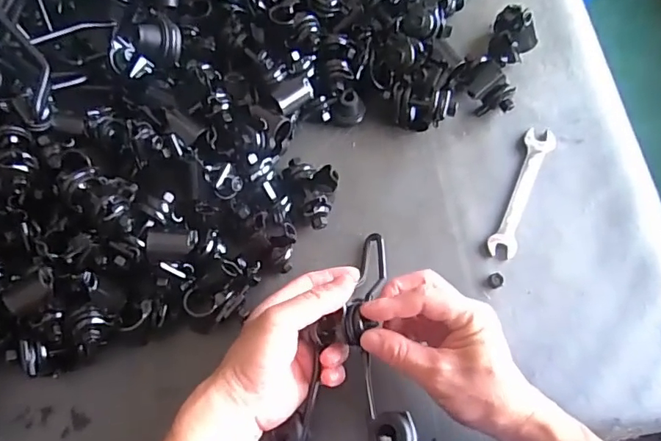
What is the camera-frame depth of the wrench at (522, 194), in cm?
47.4
